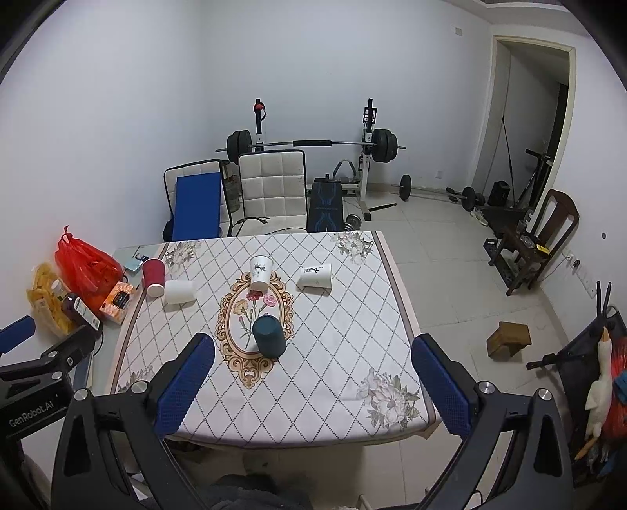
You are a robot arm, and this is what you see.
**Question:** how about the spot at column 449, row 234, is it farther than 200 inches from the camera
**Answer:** Nope.

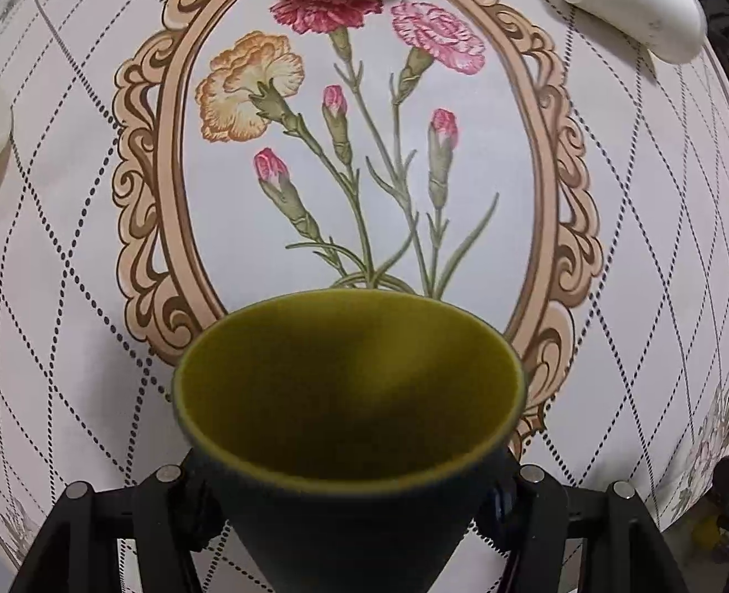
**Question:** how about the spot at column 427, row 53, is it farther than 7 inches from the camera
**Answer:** Nope.

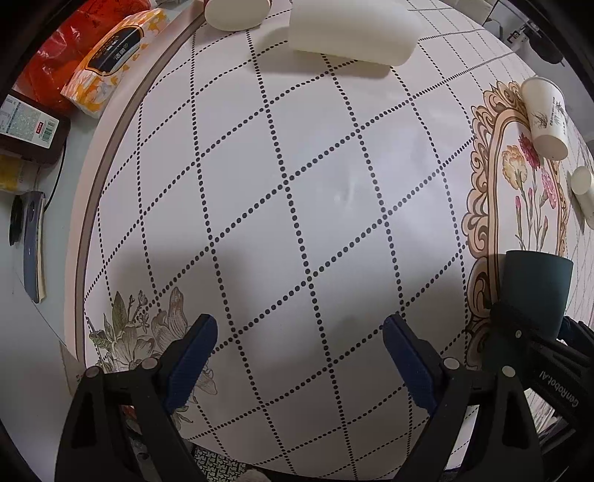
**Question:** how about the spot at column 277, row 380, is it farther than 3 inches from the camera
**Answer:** Yep.

